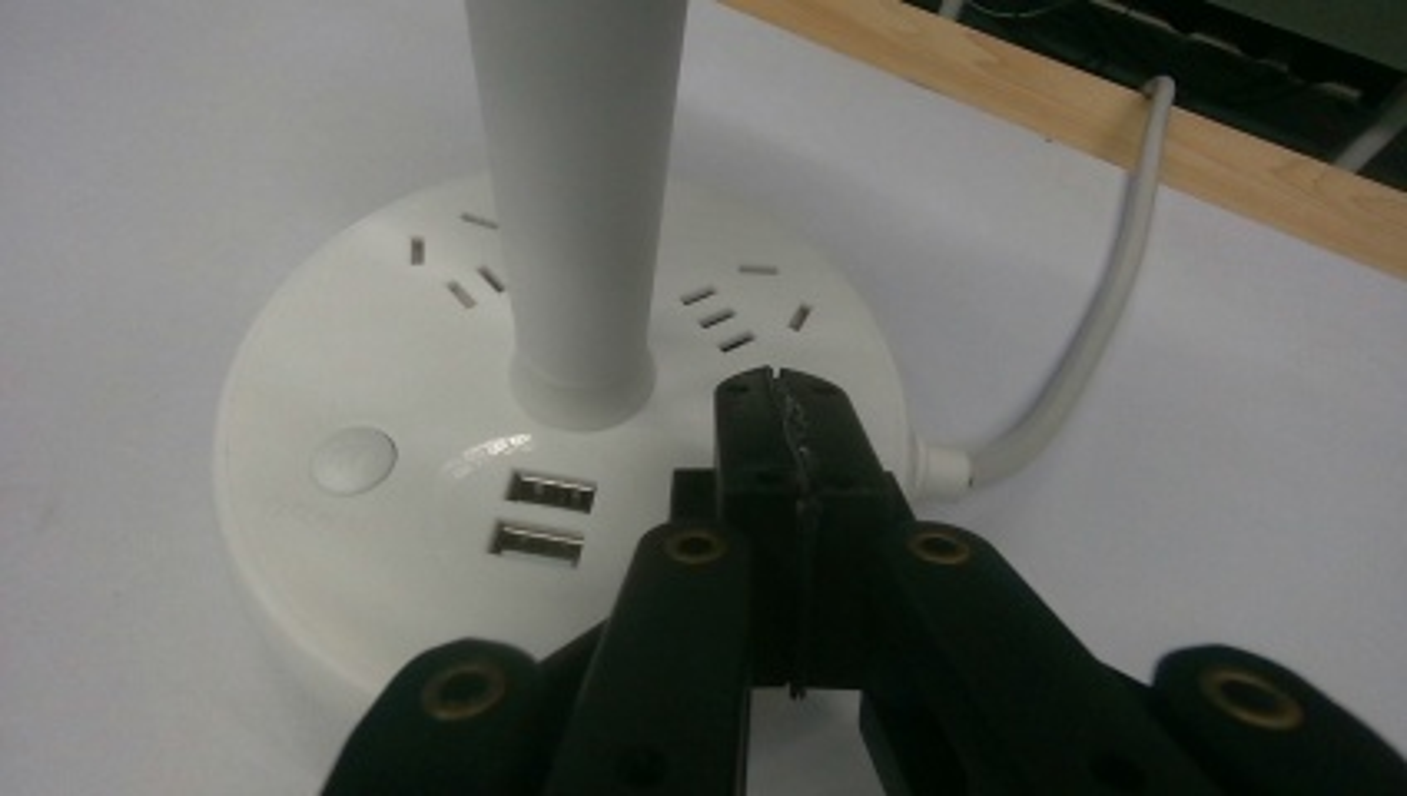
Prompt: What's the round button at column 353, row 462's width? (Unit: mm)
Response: 12 mm

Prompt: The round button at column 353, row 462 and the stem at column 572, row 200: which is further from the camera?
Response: the round button

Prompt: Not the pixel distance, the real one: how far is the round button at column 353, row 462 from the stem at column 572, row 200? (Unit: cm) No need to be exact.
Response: 6 cm

